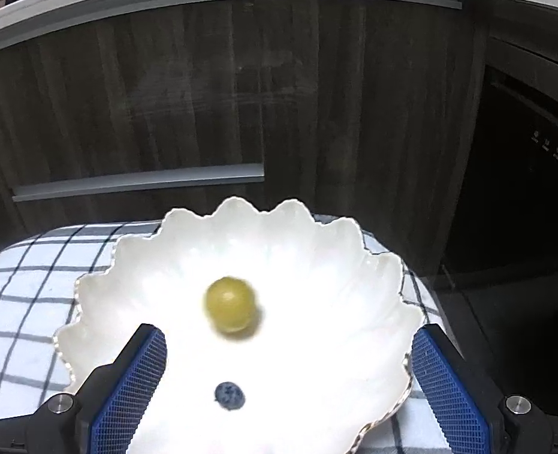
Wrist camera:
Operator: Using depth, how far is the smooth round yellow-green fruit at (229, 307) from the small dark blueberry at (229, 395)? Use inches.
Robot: Around 2.9 inches.
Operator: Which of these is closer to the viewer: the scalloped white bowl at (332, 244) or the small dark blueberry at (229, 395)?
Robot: The small dark blueberry is nearer the lens.
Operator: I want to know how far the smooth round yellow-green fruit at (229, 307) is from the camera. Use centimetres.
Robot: Maybe 29.7 centimetres.
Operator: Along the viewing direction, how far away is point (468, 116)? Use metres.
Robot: Depth: 0.617 metres.
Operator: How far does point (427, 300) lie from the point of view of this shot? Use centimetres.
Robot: Estimated at 35.2 centimetres.
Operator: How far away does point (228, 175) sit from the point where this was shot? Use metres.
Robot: That's 0.696 metres.
